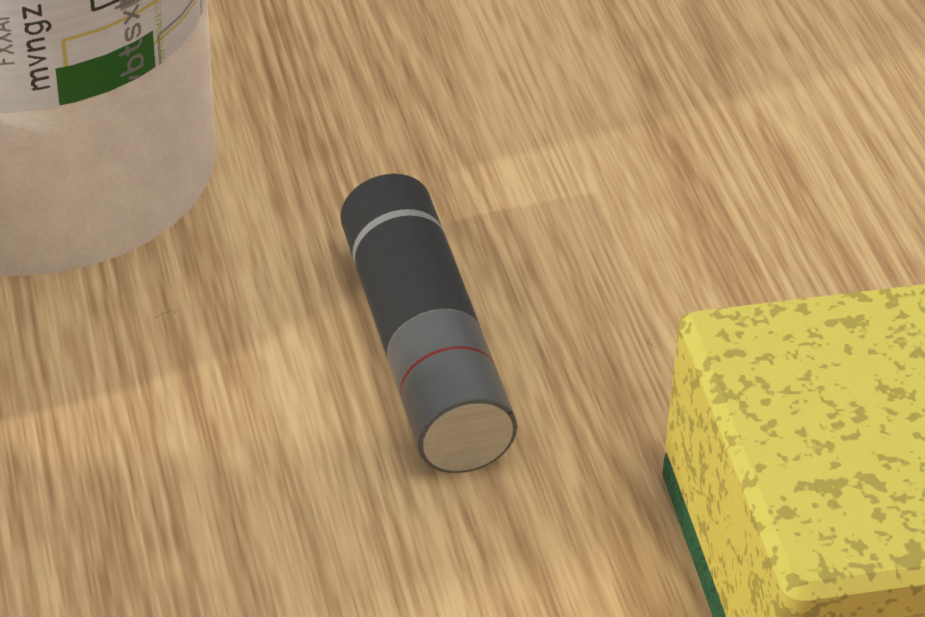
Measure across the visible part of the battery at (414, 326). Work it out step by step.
Real size ~ 1.8 cm
Edge pixels: (381, 338), (472, 307)
Apparent size = sqrt((472 - 381)**2 + (338 - 307)**2) = 96 px
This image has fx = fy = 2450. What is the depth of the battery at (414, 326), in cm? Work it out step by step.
Depth = focal length * real size / apparent size = 2450 * 1.8 / 96 = 45.9 cm
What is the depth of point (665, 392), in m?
0.458
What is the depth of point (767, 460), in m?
0.390
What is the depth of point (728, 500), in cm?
39.7
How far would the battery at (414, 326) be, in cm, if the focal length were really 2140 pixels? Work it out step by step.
Depth = focal length * real size / apparent size = 2140 * 1.8 / 96 = 40.1 cm
